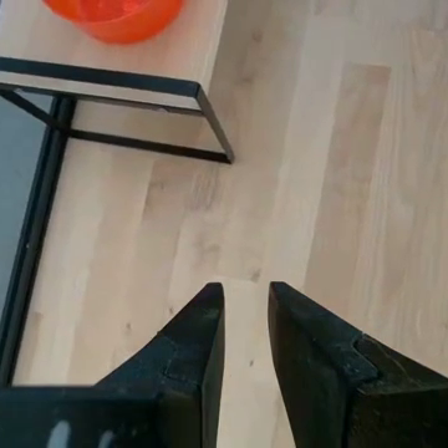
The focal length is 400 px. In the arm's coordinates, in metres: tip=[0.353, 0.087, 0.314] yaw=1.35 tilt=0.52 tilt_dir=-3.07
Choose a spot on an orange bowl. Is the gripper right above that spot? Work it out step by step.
Orange bowl: pixel (118, 20)
Going straight down, the gripper lands at: (276, 291)
Offset right in the image ≈ -0.101 m
Offset up in the image ≈ 0.189 m
Image right, in the arm's axes = (cos(yaw), sin(yaw)) = (cos(1.35), sin(1.35)) = (0.219, 0.976)
Image up, in the arm's axes = (-sin(yaw), cos(yaw)) = (-0.976, 0.219)
Move = offset right × image right + offset up × image up = -0.101 × (0.219, 0.976) + 0.189 × (-0.976, 0.219) = (-0.207, -0.057) m
Goal = tip + move = (0.353, 0.087) + (-0.207, -0.057) = (0.146, 0.030) m
Length of the move = √((-0.207)² + (-0.057)²) = 0.215 m
Lined up (within 0.02 m)? 0.215 ≥ 0.02, so no
